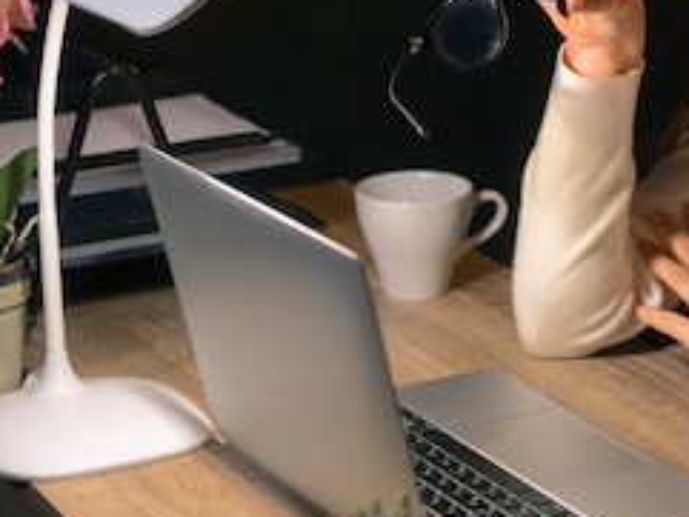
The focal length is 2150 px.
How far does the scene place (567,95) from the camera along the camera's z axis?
192 centimetres

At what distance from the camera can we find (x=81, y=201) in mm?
2186

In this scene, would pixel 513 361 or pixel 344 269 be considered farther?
pixel 513 361

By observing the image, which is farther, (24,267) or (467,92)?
(467,92)

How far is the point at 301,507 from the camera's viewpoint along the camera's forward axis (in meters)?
1.65

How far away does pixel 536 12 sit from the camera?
2.93 m

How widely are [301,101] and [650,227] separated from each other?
895 mm

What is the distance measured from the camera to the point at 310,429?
1562mm

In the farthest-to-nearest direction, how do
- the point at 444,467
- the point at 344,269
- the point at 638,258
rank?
the point at 638,258 > the point at 444,467 > the point at 344,269

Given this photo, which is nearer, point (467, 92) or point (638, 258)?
point (638, 258)

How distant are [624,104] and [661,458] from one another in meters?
0.37

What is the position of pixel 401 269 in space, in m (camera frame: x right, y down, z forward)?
(0.06, 0.01, 2.09)

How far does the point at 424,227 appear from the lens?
2.06 m

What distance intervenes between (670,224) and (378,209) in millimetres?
280

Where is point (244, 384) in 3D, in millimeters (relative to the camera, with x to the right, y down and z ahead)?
(-76, 96, 1648)

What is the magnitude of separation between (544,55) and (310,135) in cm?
36

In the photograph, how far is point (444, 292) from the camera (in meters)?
2.13

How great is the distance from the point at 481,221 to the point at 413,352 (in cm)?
109

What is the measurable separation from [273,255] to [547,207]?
0.51 meters

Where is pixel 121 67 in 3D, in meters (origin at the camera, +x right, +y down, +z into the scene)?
(-0.21, -0.18, 2.08)

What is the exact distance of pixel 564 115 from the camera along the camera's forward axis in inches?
75.9

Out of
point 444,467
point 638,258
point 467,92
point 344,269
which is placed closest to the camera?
point 344,269

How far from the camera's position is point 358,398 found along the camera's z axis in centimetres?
147
